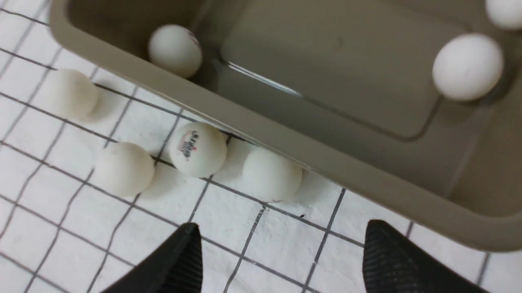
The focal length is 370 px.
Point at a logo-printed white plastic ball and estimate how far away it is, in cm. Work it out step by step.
Position in the image: (198, 145)
Edges: (171, 140), (224, 159)
Apparent size = √((224 − 171)² + (159 − 140)²) = 56 px
Physical size ≈ 3.6 cm
Distance = focal length × physical size ÷ apparent size = 370 × 3.6 ÷ 56 = 23.8 cm
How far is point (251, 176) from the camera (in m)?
0.223
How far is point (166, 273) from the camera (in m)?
0.084
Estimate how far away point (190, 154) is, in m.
0.221
